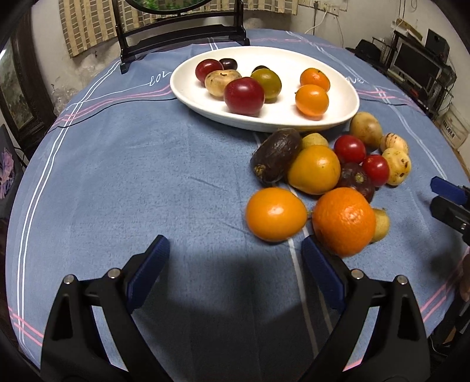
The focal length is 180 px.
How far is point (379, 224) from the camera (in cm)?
9.8
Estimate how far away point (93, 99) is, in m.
0.241
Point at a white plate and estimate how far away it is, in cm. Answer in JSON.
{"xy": [347, 97], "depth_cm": 18.9}
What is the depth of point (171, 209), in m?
0.130
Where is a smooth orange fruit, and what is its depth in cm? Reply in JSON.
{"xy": [276, 214], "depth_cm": 10.0}
